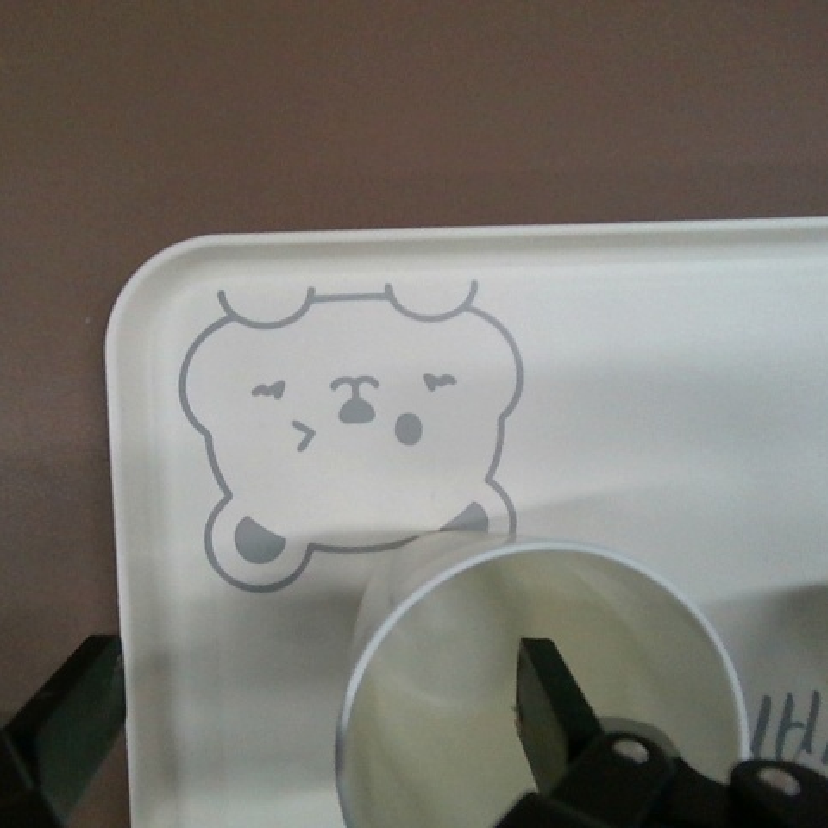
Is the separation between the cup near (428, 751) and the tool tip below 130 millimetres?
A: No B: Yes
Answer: B
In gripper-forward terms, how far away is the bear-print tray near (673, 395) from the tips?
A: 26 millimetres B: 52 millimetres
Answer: B
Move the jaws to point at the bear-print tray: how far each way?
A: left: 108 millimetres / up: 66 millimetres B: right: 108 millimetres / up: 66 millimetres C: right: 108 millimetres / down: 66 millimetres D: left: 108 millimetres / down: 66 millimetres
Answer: B
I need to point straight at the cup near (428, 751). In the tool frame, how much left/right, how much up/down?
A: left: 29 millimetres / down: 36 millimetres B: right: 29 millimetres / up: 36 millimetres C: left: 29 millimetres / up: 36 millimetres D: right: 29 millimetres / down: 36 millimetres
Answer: D
